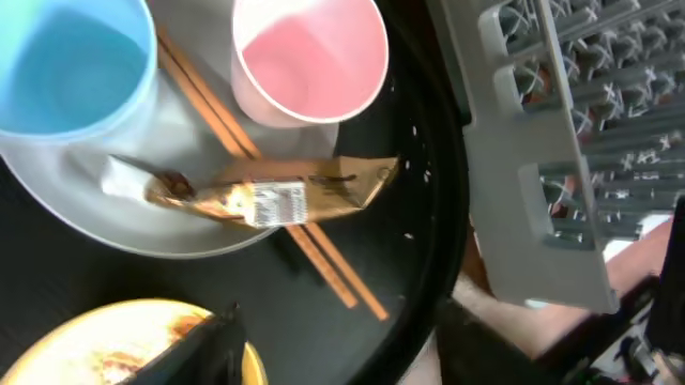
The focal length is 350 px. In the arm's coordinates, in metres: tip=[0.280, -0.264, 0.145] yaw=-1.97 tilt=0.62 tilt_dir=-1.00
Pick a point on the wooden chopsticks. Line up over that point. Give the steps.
Wooden chopsticks: at (325, 274)
Going straight down, the gripper lands at: (256, 250)
Error right in the image ≈ 0.042 m
Error up in the image ≈ -0.015 m
Image right, in the arm's axes = (cos(yaw), sin(yaw)) = (cos(-1.97), sin(-1.97)) = (-0.389, -0.921)
Image up, in the arm's axes = (-sin(yaw), cos(yaw)) = (0.921, -0.389)
Move = error right * image right + error up * image up = 0.042 * (-0.389, -0.921) + (-0.015) * (0.921, -0.389) = (-0.030, -0.033) m
New position = tip + move = (0.280, -0.264) + (-0.030, -0.033) = (0.250, -0.297) m
Length of the move = sqrt((-0.030)^2 + (-0.033)^2) = 0.045 m
Already lined up (within 0.02 m)? 0.045 >= 0.02, so no
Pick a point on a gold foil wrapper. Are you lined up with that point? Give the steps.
Gold foil wrapper: at (271, 197)
Going straight down, the gripper lands at: (256, 250)
Error right in the image ≈ 0.000 m
Error up in the image ≈ 0.035 m
Image right, in the arm's axes = (cos(yaw), sin(yaw)) = (cos(-1.97), sin(-1.97)) = (-0.389, -0.921)
Image up, in the arm's axes = (-sin(yaw), cos(yaw)) = (0.921, -0.389)
Move = error right * image right + error up * image up = 0.000 * (-0.389, -0.921) + 0.035 * (0.921, -0.389) = (0.032, -0.014) m
New position = tip + move = (0.280, -0.264) + (0.032, -0.014) = (0.312, -0.278) m
Length of the move = sqrt(0.032^2 + (-0.014)^2) = 0.035 m
Lined up (within 0.02 m)? 0.035 >= 0.02, so no
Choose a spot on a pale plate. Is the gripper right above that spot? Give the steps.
Pale plate: at (203, 241)
Going straight down, the gripper lands at: (256, 250)
Error right in the image ≈ -0.034 m
Error up in the image ≈ 0.008 m
Image right, in the arm's axes = (cos(yaw), sin(yaw)) = (cos(-1.97), sin(-1.97)) = (-0.389, -0.921)
Image up, in the arm's axes = (-sin(yaw), cos(yaw)) = (0.921, -0.389)
Move = error right * image right + error up * image up = -0.034 * (-0.389, -0.921) + 0.008 * (0.921, -0.389) = (0.021, 0.028) m
New position = tip + move = (0.280, -0.264) + (0.021, 0.028) = (0.301, -0.236) m
Length of the move = sqrt(0.021^2 + 0.028^2) = 0.035 m
Lined up (within 0.02 m)? 0.035 >= 0.02, so no
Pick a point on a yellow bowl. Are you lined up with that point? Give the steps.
Yellow bowl: at (102, 344)
Going straight down, the gripper lands at: (256, 250)
Error right in the image ≈ -0.088 m
Error up in the image ≈ -0.052 m
Image right, in the arm's axes = (cos(yaw), sin(yaw)) = (cos(-1.97), sin(-1.97)) = (-0.389, -0.921)
Image up, in the arm's axes = (-sin(yaw), cos(yaw)) = (0.921, -0.389)
Move = error right * image right + error up * image up = -0.088 * (-0.389, -0.921) + (-0.052) * (0.921, -0.389) = (-0.014, 0.101) m
New position = tip + move = (0.280, -0.264) + (-0.014, 0.101) = (0.266, -0.163) m
Length of the move = sqrt((-0.014)^2 + 0.101^2) = 0.102 m
Lined up (within 0.02 m)? 0.102 >= 0.02, so no
